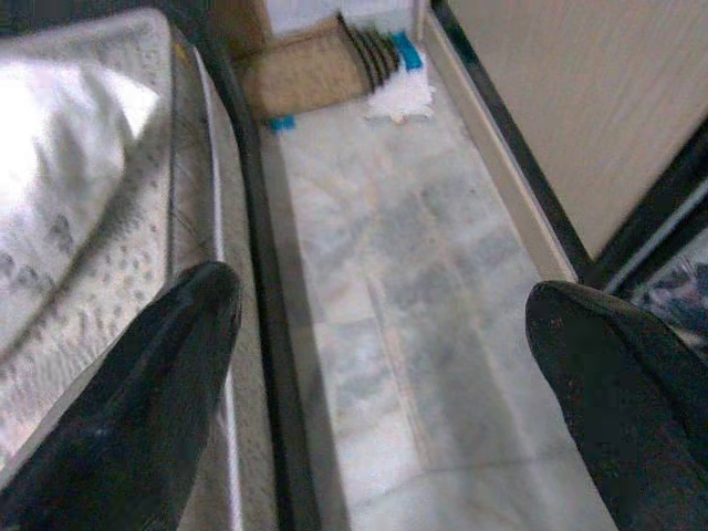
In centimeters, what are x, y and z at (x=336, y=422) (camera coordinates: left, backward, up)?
(3.2, -73.1, -25.3)

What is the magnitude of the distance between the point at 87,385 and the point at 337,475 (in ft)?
2.29

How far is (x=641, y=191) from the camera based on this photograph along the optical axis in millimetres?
532

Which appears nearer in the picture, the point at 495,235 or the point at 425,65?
the point at 495,235

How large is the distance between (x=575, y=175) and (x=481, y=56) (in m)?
0.36

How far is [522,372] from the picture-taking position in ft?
2.40

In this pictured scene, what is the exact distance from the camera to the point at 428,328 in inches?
30.86

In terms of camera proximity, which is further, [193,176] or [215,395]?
[193,176]

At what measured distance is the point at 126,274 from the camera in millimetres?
403

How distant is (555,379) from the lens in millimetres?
92

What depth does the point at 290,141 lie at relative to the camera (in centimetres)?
102.0

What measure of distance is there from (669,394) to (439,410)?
69.6 centimetres

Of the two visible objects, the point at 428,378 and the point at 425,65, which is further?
the point at 425,65

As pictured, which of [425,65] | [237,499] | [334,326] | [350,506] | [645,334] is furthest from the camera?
[425,65]

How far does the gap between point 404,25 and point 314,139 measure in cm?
40.8

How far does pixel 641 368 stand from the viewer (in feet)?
0.22

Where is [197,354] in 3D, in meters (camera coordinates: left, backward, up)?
(0.027, -0.076, -0.015)

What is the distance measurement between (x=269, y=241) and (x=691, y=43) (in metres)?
0.64

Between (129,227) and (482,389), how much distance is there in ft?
1.85

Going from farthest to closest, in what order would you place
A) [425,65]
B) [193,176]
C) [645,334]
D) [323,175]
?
1. [425,65]
2. [323,175]
3. [193,176]
4. [645,334]

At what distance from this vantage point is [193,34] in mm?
658

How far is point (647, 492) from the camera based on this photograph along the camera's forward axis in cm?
6.6

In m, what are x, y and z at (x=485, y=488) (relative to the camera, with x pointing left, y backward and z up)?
(-0.189, -0.660, -0.327)
